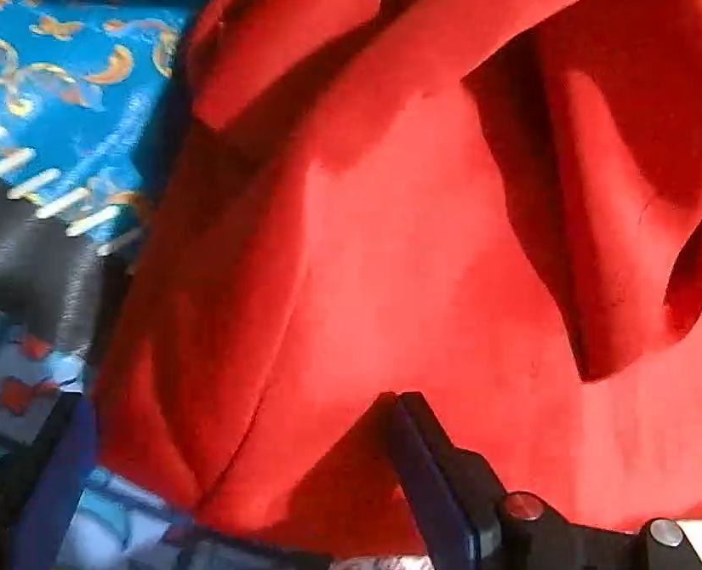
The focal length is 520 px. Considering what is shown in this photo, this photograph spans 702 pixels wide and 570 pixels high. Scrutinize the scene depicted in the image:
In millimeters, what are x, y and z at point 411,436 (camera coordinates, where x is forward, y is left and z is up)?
(101, -13, -30)

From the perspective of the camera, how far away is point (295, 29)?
112mm

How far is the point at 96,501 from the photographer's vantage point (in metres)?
0.112

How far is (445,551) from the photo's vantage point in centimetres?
7.9

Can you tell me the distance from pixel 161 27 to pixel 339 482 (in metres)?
0.143

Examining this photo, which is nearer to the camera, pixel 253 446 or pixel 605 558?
pixel 605 558

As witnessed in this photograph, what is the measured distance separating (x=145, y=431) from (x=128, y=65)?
106mm

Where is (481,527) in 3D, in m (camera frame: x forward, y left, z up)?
(0.074, -0.022, -0.037)

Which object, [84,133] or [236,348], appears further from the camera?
[84,133]

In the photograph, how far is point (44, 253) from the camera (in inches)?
4.85

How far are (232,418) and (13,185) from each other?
3.38 inches

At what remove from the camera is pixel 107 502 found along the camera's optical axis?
0.114 meters

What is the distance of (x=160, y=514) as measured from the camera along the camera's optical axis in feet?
0.390

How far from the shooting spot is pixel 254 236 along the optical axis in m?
0.096

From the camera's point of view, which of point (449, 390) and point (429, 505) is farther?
point (449, 390)

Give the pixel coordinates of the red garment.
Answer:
(457, 196)

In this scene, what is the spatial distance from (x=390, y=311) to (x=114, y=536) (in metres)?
0.089

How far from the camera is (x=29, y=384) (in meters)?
0.117
